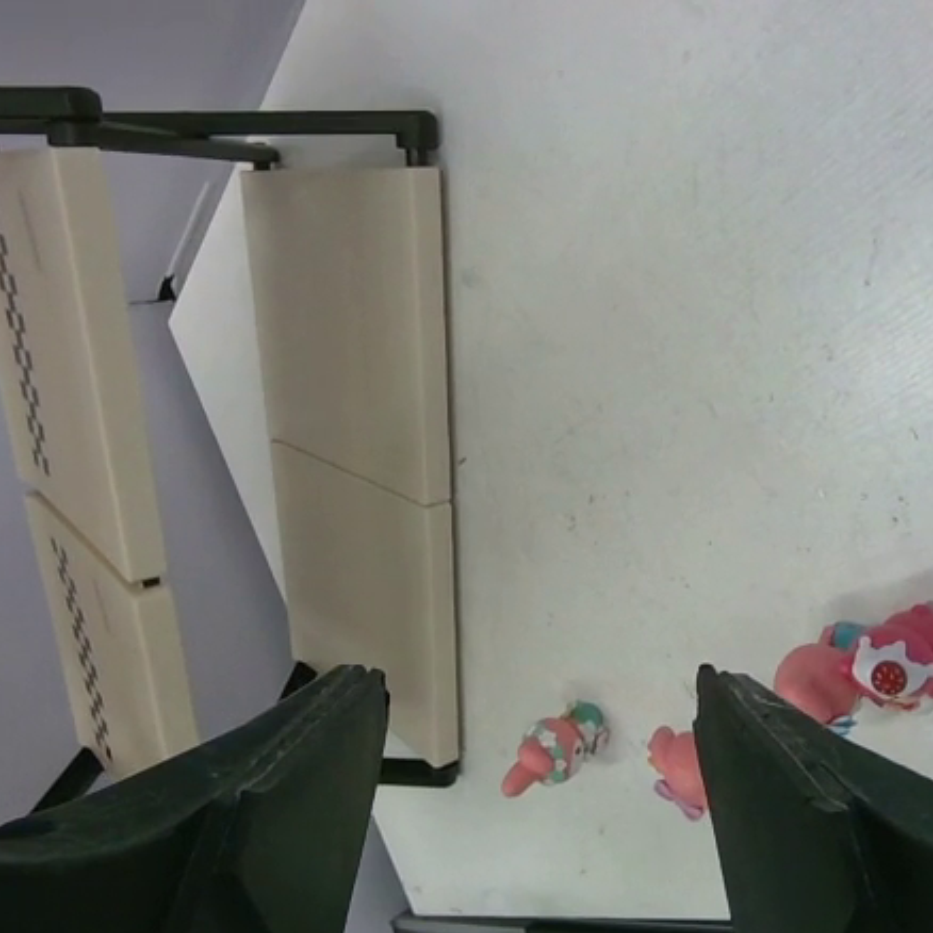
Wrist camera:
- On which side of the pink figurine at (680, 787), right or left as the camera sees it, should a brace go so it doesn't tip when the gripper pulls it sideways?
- Left.
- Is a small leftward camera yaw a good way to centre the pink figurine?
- No.
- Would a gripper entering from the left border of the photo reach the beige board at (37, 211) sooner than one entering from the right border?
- Yes.
